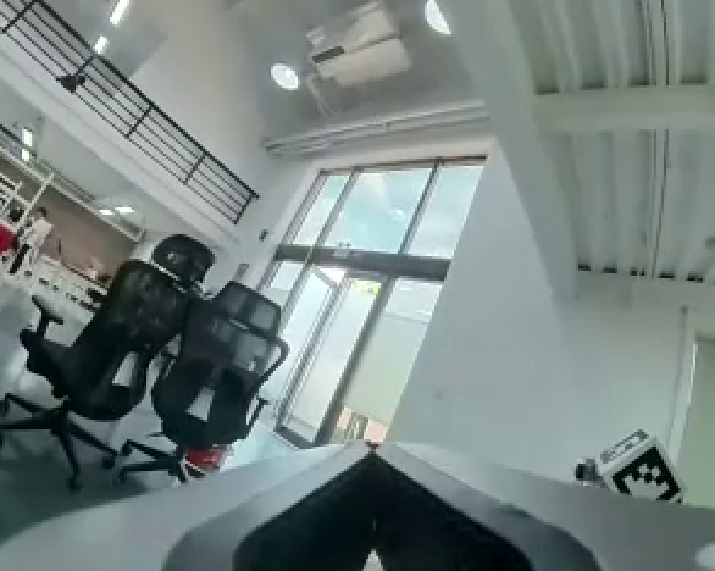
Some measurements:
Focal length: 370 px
How far are the spot at pixel (x=486, y=420) and the spot at pixel (x=201, y=164) from each other? Measure in metres. No need to be exact. Leave out the unit. 6.0
Can you tell if the spot at pixel (x=459, y=276) is more than 2 m away from the camera? Yes
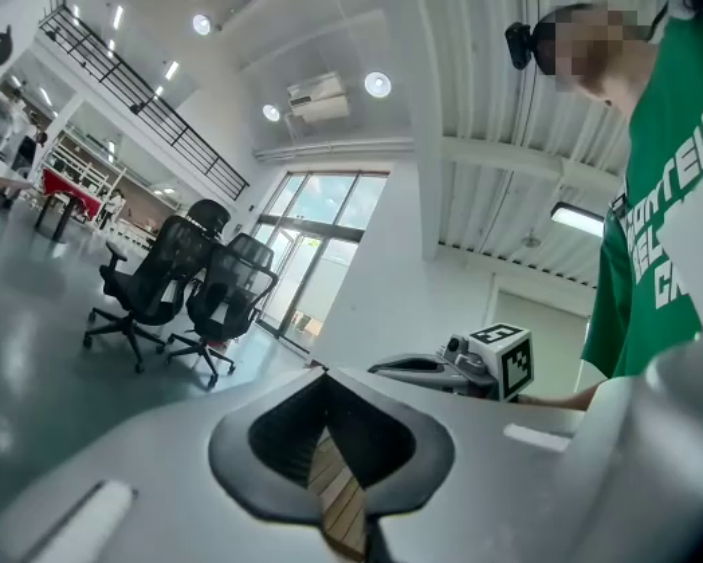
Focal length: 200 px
How far are the spot at pixel (x=271, y=142) and the spot at pixel (x=281, y=103) from each other? Measure in metres. No need to be exact. Leave out the unit. 1.4
Can you tell if the spot at pixel (x=281, y=103) is more than 3.3 m away from the camera? Yes
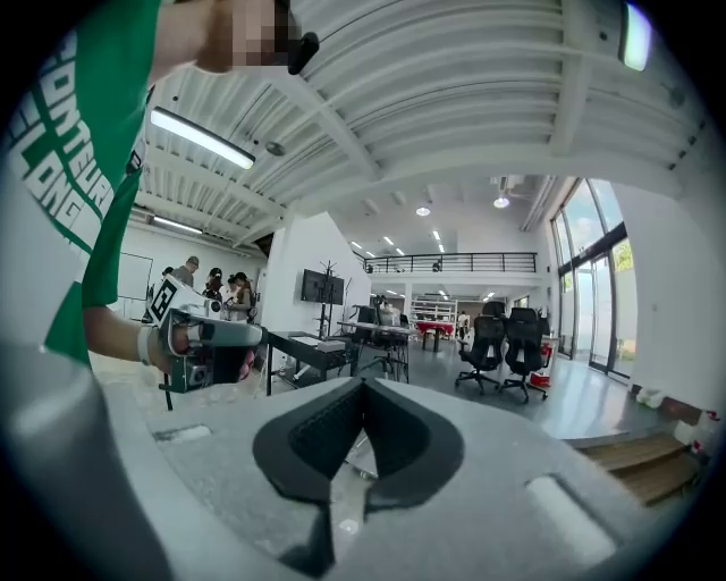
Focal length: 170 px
How far are the spot at pixel (x=445, y=217) and the spot at pixel (x=507, y=268) from each other? Measure in metres. No need to be exact. Leave out the unit. 3.3
Can you tell if the spot at pixel (x=445, y=217) is more than 5 m away from the camera? Yes
